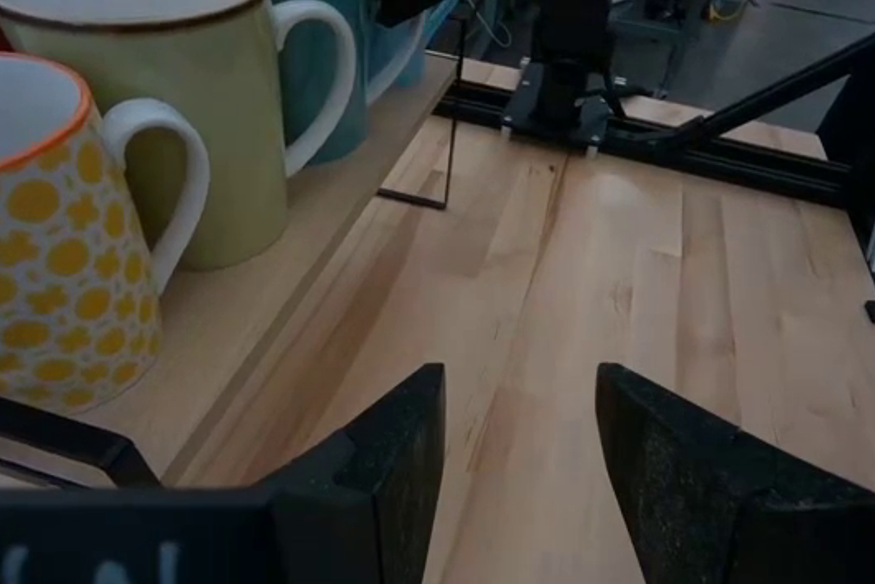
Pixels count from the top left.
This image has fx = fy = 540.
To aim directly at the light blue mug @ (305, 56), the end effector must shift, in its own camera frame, up.
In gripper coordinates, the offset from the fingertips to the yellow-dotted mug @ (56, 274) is 13.8 centimeters left, 0.8 centimeters up and 5.5 centimeters forward.
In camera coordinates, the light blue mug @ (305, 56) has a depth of 26.0 centimeters.
